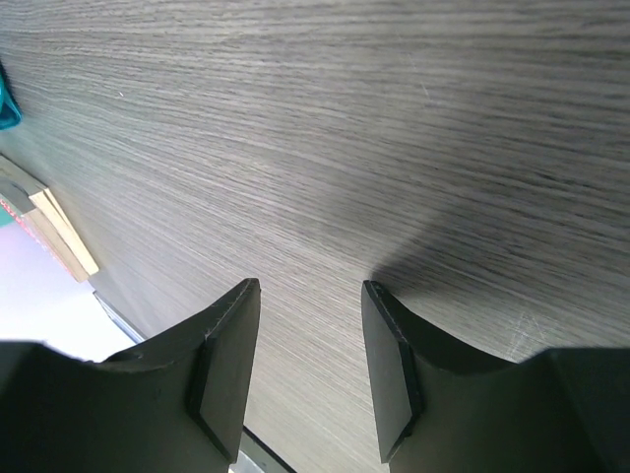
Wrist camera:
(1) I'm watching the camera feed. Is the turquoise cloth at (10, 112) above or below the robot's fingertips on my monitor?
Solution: In the photo, the turquoise cloth at (10, 112) is above the robot's fingertips.
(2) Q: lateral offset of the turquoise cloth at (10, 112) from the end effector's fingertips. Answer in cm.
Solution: Approximately 27 centimeters to the left.
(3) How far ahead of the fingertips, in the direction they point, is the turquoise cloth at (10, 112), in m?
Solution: About 0.22 meters along the axis.
